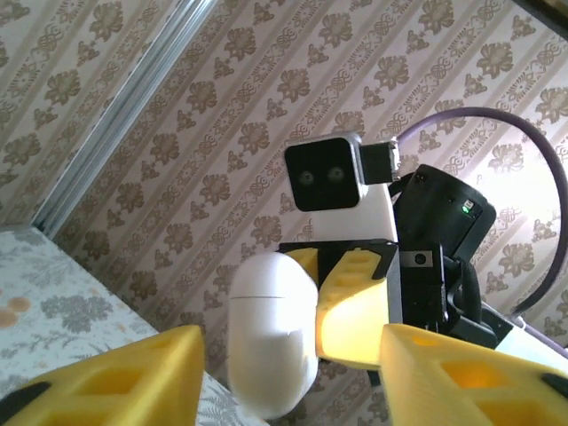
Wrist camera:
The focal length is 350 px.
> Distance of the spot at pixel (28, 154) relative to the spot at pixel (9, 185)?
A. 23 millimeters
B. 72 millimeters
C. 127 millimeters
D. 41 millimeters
B.
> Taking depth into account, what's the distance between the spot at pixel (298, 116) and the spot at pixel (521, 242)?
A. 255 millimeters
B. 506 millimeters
B.
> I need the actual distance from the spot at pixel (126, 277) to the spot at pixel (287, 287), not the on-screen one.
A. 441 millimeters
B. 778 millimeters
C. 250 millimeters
B.
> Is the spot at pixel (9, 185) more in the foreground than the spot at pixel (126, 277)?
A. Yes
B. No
A.
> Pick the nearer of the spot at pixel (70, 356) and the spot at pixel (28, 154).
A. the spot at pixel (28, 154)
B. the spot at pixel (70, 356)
B.
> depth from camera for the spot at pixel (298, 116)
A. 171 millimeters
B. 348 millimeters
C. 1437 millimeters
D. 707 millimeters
D.
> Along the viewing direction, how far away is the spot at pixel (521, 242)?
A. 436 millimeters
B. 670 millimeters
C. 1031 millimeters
B.
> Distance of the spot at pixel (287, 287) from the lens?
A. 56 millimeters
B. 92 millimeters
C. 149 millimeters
B.
